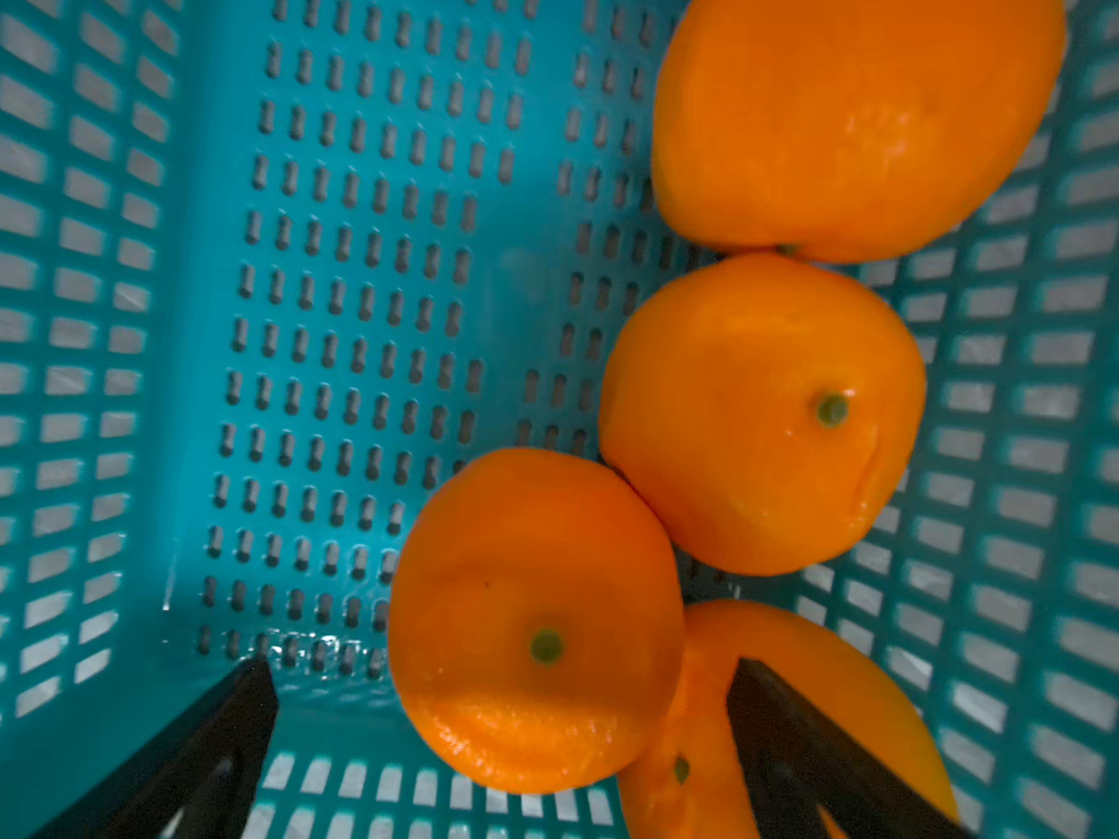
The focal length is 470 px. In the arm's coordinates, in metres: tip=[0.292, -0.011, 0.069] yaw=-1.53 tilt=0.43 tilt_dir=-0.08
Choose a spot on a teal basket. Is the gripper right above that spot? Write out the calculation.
Teal basket: at (247, 257)
Where the gripper would land: (501, 674)
Offset right in the picture ≈ -0.076 m
Offset up in the picture ≈ 0.095 m
Picture right, in the arm's axes = (cos(yaw), sin(yaw)) = (cos(-1.53), sin(-1.53)) = (0.041, -0.999)
Picture up, in the arm's axes = (-sin(yaw), cos(yaw)) = (0.999, 0.041)
Move = offset right × picture right + offset up × picture up = -0.076 × (0.041, -0.999) + 0.095 × (0.999, 0.041) = (0.092, 0.080) m
Goal = tip + move = (0.292, -0.011) + (0.092, 0.080) = (0.384, 0.069) m
Distance to move = √(0.092² + 0.080²) = 0.122 m
Lined up (within 0.02 m)? 0.122 ≥ 0.02, so no
